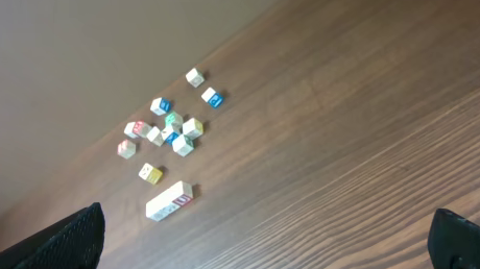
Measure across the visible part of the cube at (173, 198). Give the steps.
Actual size ~ 10.0 cm
Endpoints: (147, 216), (191, 187)
Size in the image = sqrt((191 - 147)**2 + (216 - 187)**2) = 53 px
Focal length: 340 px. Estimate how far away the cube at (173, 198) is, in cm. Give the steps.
Distance = focal length * actual size / size in the image = 340 * 10.0 / 53 = 64.2 cm
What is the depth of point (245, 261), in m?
0.506
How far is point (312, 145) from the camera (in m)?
0.558
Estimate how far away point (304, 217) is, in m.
0.496
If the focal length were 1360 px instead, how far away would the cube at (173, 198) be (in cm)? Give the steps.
Distance = focal length * actual size / size in the image = 1360 * 10.0 / 53 = 256.6 cm
